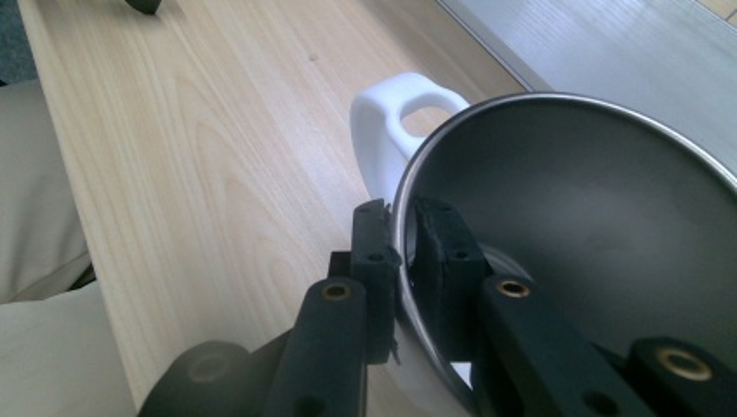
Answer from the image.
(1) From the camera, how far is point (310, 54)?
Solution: 0.243 m
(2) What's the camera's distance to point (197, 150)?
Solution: 0.205 m
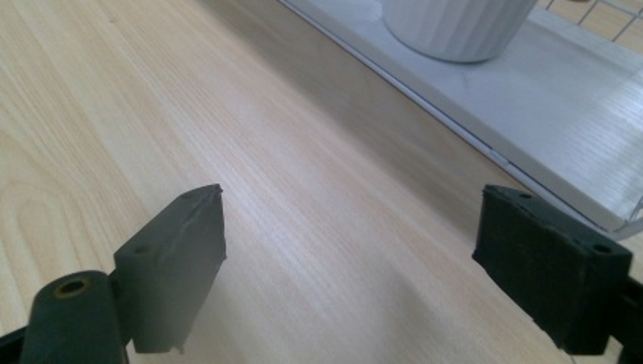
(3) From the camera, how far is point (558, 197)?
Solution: 0.152 m
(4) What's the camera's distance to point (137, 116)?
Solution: 0.162 m
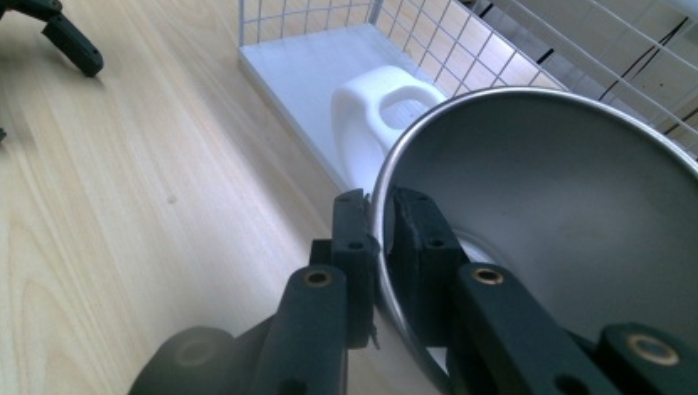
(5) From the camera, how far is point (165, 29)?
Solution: 0.331 m
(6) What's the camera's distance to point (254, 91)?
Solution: 0.311 m
